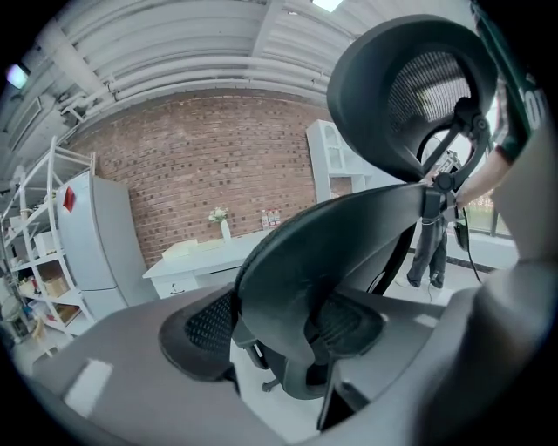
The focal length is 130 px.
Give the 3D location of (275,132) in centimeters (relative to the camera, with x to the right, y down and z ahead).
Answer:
(-2.7, -109.4, 144.0)

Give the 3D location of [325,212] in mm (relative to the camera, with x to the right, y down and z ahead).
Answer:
(24, -4, 63)

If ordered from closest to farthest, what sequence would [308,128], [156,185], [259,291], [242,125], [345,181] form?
[259,291] < [156,185] < [242,125] < [308,128] < [345,181]

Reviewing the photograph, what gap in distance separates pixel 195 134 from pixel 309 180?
1475 mm

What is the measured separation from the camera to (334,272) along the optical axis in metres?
0.072

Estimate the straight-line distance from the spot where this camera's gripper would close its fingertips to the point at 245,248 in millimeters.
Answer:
942

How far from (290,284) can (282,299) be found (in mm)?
13

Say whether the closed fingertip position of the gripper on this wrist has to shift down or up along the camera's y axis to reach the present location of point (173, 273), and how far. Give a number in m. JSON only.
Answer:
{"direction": "down", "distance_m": 0.283}

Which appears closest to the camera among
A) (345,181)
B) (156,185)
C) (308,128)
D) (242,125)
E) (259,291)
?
(259,291)

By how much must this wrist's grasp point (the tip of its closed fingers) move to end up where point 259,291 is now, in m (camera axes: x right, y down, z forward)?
(-0.018, -0.013, -0.039)

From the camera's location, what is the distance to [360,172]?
1647 millimetres

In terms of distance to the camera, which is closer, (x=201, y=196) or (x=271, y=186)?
(x=201, y=196)

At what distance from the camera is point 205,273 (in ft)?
2.600

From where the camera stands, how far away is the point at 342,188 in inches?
74.46

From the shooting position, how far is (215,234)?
1.337 metres

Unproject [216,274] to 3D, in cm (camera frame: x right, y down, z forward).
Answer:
(-62.8, 55.5, 124.0)

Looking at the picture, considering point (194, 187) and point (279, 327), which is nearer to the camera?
point (279, 327)

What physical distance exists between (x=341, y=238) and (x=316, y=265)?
20 millimetres

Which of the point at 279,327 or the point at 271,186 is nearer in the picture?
the point at 279,327

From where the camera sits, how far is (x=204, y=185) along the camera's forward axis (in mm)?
1242

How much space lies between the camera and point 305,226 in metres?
0.063

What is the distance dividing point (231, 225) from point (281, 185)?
74.3 cm

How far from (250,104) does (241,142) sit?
56.8 cm

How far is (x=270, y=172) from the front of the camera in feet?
4.857

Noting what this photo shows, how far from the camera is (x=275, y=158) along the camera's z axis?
4.868 ft

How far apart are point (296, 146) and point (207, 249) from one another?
156.9cm

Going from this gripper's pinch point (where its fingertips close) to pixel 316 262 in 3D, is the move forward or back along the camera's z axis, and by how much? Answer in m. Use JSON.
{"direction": "back", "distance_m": 0.041}
